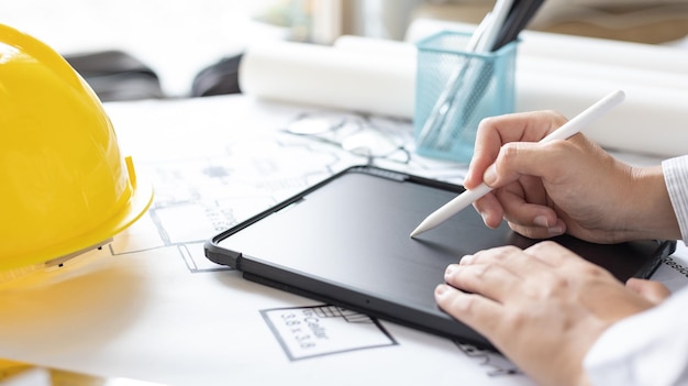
### What gripper opening do I need for the blue mesh pencil holder (centimetres)? Answer in JSON.
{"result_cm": 7.9}

### Please estimate the real-world length of the white tablet stylus, taking its longest visible dimension. (Unit: centimetres) Answer in JSON.
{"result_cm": 15.6}

### Identify the one closer to the camera: the white tablet stylus or the blue mesh pencil holder. Answer in JSON.
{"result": "white tablet stylus"}

### Guess how far the tablet case at <380, 249> is from the lens. (Unit: centimetres) Answer in JSON.
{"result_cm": 74.1}

### Check the length of the tablet case at <380, 249>. (Unit: centimetres) Answer in JSON.
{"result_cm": 27.9}

